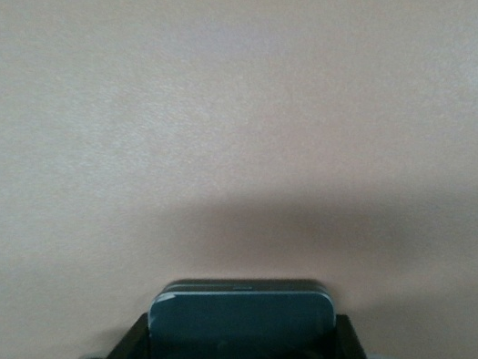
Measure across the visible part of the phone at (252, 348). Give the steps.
Physical size ~ 7.0 cm
Opposite edges: (151, 348), (332, 348)
Size in the image = 332 - 151 = 181 px
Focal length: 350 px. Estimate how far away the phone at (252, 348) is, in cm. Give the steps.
Depth = focal length * physical size / size in the image = 350 * 7.0 / 181 = 13.5 cm
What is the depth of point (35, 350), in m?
0.15
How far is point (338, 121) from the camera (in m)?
0.15
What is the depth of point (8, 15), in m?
0.14
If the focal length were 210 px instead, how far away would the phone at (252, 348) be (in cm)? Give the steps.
Depth = focal length * physical size / size in the image = 210 * 7.0 / 181 = 8.1 cm
